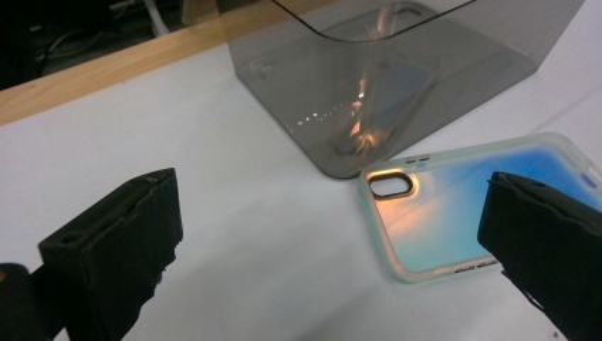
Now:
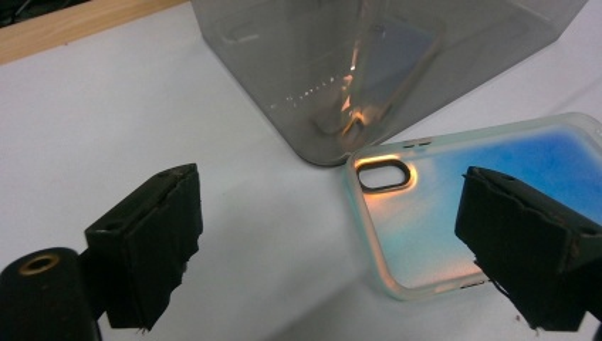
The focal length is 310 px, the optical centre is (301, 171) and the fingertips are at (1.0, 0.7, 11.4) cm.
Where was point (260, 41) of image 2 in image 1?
[284, 76]
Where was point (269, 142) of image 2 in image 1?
[294, 160]
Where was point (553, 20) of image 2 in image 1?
[531, 55]
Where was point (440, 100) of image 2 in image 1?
[436, 123]
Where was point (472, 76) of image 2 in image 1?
[462, 103]
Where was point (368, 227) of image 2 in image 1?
[380, 226]
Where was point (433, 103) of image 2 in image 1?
[430, 126]
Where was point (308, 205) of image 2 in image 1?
[329, 210]
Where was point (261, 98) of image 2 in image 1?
[287, 124]
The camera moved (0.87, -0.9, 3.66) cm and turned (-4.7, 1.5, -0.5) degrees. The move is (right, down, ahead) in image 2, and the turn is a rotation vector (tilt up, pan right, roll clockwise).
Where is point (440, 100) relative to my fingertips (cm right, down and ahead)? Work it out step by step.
Same point in image 1: (436, 123)
Lens distortion: small
Corrected for the turn = (436, 123) rotated by (4.7, -1.5, 0.5) degrees = (429, 98)
Parallax in x = 429 - 440 = -11 px
Pixels from centre = 429 - 301 = 128 px
Depth = (focal length × move right - pixels from centre × move ahead) / parallax = (310 × 0.87 - 128 × 3.66) / (-11) = (269.7 - 468.48) / (-11) = -198.78 / (-11) = 18.1 cm
Right of the camera ≈ 8.2 cm
Down from the camera ≈ -4.2 cm
Offset = (right, down, depth) - fingertips = (8.2, -4.2, 18.1) - (1.0, 0.7, 11.4) = (7.2, -4.9, 6.7) cm
Between the fingers? no
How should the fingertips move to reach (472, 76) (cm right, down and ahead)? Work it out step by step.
Same point in image 1: (462, 103)
Lens distortion: small
Corrected for the turn = (462, 103) rotated by (4.7, -1.5, 0.5) degrees = (456, 78)
Parallax in x = 456 - 472 = -16 px
Pixels from centre = 456 - 301 = 155 px
Depth = (focal length × move right - pixels from centre × move ahead) / parallax = (310 × 0.87 - 155 × 3.66) / (-16) = (269.7 - 567.3) / (-16) = -297.6 / (-16) = 18.6 cm
Right of the camera ≈ 10.4 cm
Down from the camera ≈ -5.8 cm
Offset = (right, down, depth) - fingertips = (10.4, -5.8, 18.6) - (1.0, 0.7, 11.4) = (9.4, -6.5, 7.2) cm
Between the fingers? no
